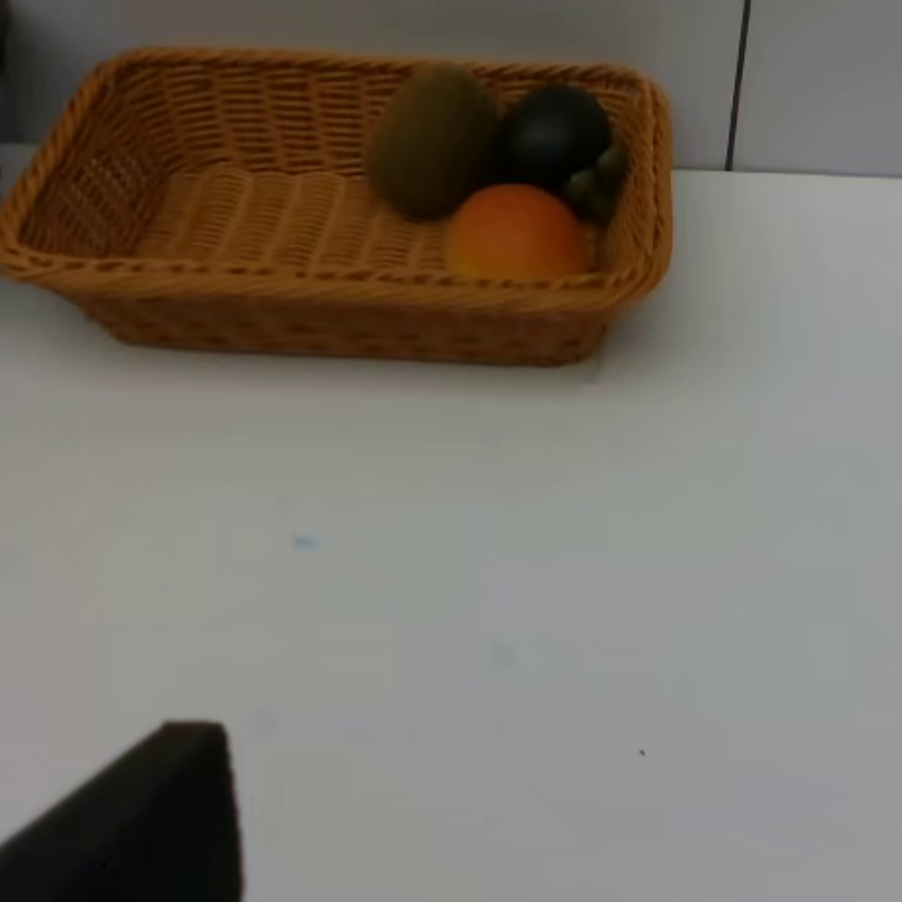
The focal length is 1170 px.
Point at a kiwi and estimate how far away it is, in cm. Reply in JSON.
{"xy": [426, 154], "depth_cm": 65.5}
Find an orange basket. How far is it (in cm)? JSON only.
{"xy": [199, 205], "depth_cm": 70.0}
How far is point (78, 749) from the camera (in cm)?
45.4
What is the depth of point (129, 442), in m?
0.57
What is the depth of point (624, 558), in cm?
52.2
